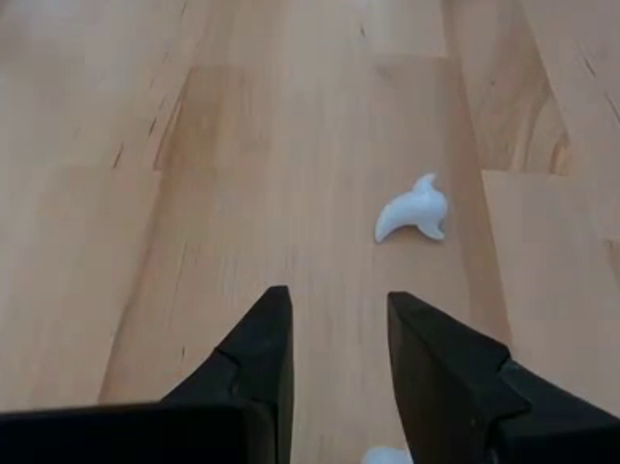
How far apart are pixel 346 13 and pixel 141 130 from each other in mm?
138

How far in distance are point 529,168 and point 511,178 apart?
11mm

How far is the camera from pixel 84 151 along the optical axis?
22.7 centimetres

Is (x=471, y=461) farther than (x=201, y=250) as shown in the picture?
No

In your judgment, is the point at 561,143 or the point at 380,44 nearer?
the point at 561,143

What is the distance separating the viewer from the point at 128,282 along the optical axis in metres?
0.192

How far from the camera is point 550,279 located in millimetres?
198

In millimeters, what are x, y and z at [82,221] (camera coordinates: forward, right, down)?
(206, -90, -4)

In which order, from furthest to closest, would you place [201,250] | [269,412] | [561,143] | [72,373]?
[561,143]
[201,250]
[72,373]
[269,412]

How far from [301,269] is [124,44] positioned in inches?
6.45

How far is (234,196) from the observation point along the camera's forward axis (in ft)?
0.709

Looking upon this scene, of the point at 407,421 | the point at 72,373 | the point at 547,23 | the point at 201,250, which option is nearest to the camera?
the point at 407,421

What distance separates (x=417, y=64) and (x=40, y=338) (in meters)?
0.214

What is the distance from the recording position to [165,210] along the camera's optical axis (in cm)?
21.0

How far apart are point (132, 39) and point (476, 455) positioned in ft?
0.885

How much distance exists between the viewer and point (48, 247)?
0.653ft

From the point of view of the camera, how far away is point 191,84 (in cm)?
25.4

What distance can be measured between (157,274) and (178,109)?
0.293 ft

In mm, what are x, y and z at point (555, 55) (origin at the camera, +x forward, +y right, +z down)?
(279, 134, -97)

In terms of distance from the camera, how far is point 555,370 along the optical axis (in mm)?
177

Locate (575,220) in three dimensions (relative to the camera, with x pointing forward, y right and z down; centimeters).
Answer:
(21.5, 11.2, -0.5)

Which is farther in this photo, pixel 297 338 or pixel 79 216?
pixel 79 216

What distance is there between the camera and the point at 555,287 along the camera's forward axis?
196 millimetres
